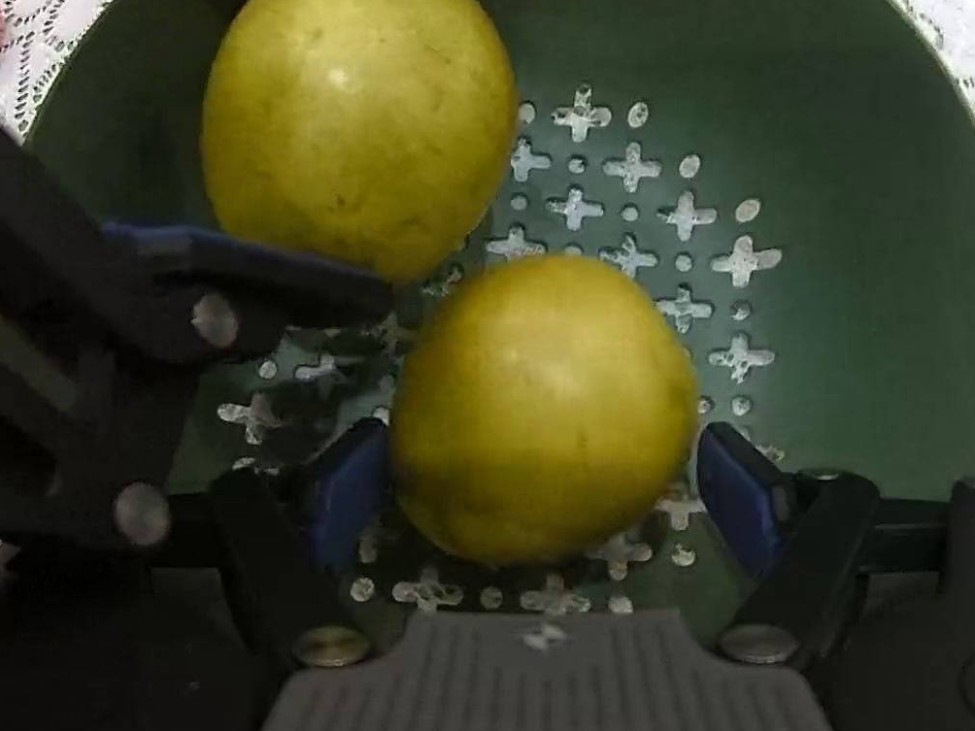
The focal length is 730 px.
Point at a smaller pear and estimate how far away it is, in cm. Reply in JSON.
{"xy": [544, 407], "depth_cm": 11.6}
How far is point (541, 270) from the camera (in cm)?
13.3
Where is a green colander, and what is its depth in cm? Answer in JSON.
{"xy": [897, 114], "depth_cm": 14.3}
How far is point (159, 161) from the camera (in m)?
0.145
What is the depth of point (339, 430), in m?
0.181
